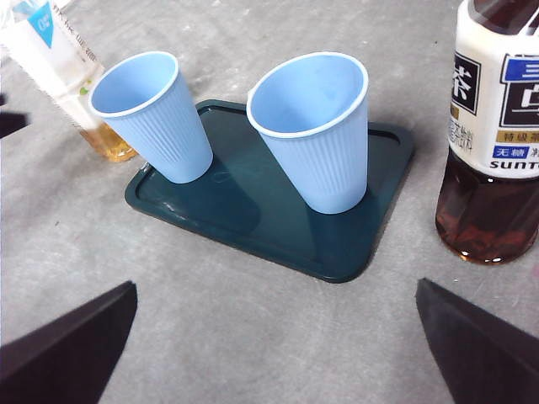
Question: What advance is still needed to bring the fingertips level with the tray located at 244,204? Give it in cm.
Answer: 21.9

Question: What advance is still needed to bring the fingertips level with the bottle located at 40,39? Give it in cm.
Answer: 25.4

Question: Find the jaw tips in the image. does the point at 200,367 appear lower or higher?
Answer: lower

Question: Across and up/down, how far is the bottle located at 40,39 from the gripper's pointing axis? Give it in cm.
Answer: left by 20.5, up by 8.3

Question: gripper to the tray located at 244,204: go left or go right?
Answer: left

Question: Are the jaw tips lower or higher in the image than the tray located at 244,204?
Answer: lower

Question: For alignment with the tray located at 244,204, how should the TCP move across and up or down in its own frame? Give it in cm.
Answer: left by 2.9, down by 5.6

